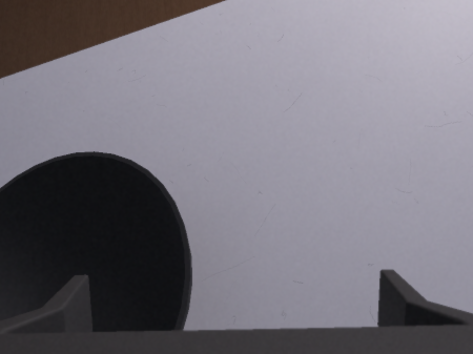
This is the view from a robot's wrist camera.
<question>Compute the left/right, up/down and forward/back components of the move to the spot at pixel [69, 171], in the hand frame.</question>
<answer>left: 0.110 metres, up: 0.020 metres, forward: 0.139 metres</answer>
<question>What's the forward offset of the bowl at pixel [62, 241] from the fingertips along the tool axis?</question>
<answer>approximately 0.151 metres</answer>
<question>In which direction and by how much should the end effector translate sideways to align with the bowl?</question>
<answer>left: 0.123 metres</answer>
